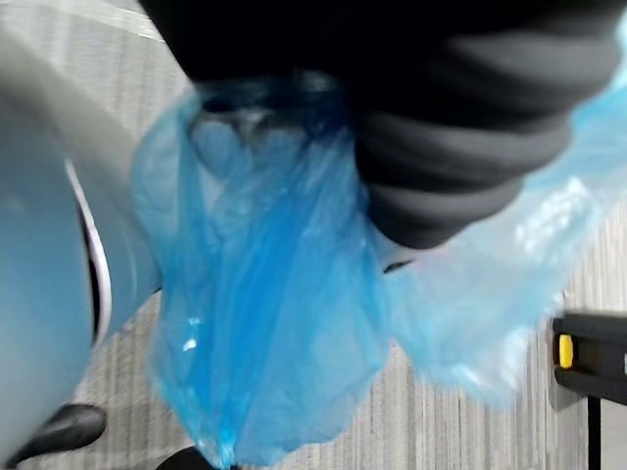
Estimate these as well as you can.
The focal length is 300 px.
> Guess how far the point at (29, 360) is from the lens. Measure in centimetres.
14.3
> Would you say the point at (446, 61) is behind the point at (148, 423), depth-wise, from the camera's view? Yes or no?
No
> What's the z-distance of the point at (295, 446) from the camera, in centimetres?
14.8
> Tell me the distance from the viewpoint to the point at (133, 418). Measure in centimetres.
50.3
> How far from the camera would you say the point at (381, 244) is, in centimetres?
7.9
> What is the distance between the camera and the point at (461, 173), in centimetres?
5.1
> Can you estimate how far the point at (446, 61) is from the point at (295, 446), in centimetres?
16.9
